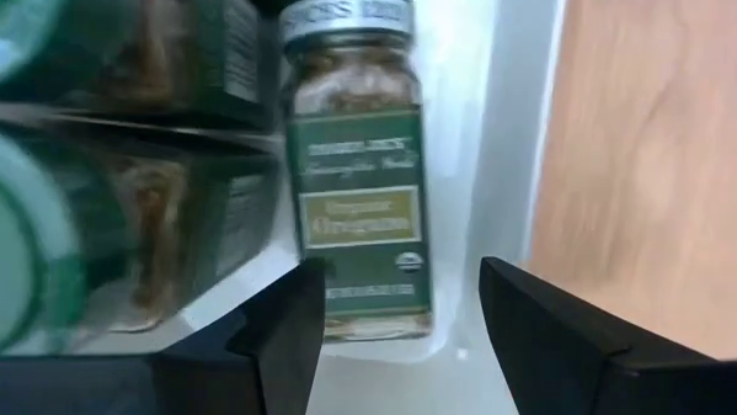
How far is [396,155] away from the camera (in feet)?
0.38

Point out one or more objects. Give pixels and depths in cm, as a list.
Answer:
- green-labelled jar [358, 195]: 11.6 cm

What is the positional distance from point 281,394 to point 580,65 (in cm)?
15.5

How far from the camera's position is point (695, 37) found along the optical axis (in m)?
0.15

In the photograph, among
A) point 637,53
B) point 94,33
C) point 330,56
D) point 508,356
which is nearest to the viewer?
point 94,33

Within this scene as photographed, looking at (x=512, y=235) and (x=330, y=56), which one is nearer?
(x=330, y=56)

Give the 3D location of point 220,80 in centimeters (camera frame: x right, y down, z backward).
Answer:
(-3.6, -3.1, -9.7)

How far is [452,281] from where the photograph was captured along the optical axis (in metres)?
0.17

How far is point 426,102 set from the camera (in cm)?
15.7

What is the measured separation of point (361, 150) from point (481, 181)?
67 mm

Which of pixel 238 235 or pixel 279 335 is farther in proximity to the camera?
pixel 238 235

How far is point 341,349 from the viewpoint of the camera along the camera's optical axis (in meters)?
0.17

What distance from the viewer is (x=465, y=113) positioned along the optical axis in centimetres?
15.7

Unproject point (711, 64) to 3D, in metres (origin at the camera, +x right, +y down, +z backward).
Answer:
(0.130, -0.054, -0.151)

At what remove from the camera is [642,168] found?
15.7 centimetres

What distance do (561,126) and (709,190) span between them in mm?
64

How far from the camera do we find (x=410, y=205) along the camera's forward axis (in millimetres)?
117

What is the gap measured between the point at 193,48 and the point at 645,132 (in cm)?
16.2
